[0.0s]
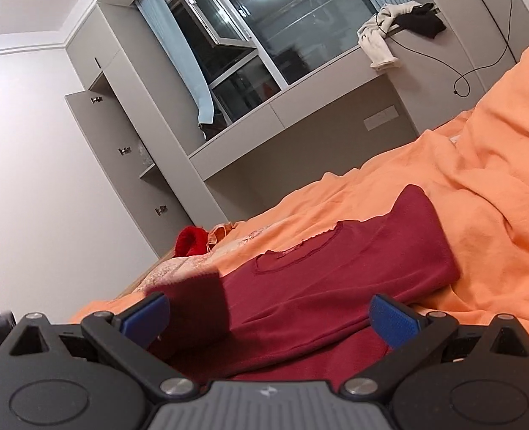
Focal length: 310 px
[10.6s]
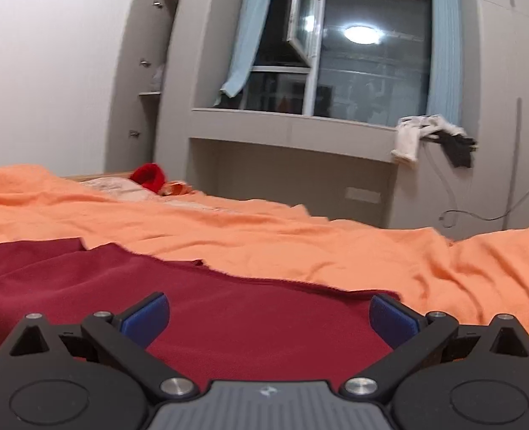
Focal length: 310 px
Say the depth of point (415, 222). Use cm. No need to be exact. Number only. 165
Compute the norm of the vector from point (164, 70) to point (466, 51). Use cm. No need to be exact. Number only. 229
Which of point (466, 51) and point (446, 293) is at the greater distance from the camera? point (466, 51)
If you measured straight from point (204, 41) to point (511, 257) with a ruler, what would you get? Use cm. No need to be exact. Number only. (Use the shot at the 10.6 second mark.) 219
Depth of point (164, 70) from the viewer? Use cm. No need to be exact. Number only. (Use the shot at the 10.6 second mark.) 222
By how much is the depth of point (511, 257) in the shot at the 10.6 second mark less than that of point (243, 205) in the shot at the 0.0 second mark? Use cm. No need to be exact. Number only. 199
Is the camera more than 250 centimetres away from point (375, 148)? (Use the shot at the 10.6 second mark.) no
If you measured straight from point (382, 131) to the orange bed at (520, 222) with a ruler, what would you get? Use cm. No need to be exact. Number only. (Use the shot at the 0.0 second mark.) 205
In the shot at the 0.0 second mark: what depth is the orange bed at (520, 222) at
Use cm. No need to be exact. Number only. 20
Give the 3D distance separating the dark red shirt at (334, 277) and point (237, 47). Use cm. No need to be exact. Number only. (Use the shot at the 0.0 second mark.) 216
